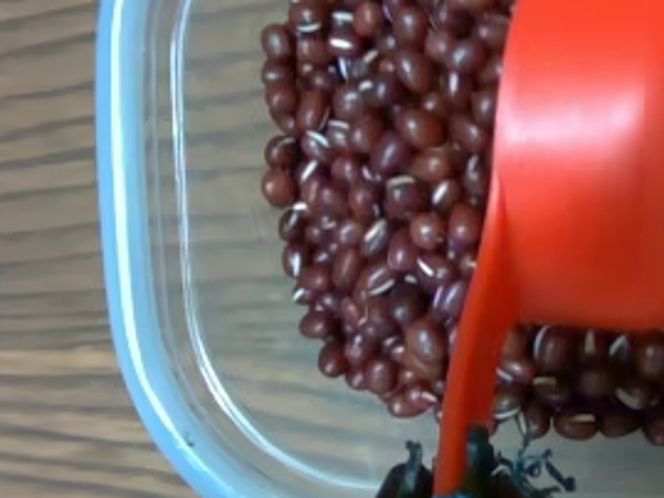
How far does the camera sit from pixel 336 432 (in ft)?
0.64

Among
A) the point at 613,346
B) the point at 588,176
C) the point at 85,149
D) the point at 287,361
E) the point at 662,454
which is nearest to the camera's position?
the point at 588,176

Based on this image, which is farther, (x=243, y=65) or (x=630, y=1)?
(x=243, y=65)

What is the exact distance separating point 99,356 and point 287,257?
0.09 m

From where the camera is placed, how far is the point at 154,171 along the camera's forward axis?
210 millimetres

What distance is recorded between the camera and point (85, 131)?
0.722ft

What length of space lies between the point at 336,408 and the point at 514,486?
11.3cm

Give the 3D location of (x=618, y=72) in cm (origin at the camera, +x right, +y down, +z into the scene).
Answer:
(3.3, -2.1, 8.9)

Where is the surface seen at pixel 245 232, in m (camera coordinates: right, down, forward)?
(-0.020, -0.004, 0.203)

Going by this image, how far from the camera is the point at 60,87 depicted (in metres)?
0.22

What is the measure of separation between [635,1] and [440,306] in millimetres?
59

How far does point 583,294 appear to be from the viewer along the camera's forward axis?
9.8 cm

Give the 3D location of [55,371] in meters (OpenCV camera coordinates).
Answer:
(-0.070, 0.031, 0.226)

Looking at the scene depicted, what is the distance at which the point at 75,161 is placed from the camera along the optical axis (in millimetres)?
222

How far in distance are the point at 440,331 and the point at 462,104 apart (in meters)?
0.04

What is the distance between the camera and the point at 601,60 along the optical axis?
0.09 meters

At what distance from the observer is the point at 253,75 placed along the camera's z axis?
0.659ft

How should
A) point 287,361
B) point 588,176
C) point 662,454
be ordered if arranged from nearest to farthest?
point 588,176, point 662,454, point 287,361

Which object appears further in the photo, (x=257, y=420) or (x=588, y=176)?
(x=257, y=420)

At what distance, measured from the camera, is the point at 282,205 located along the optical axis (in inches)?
5.86

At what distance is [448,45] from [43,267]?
0.456 ft

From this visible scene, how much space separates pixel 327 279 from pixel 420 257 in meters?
0.02

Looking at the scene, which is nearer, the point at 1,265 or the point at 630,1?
the point at 630,1
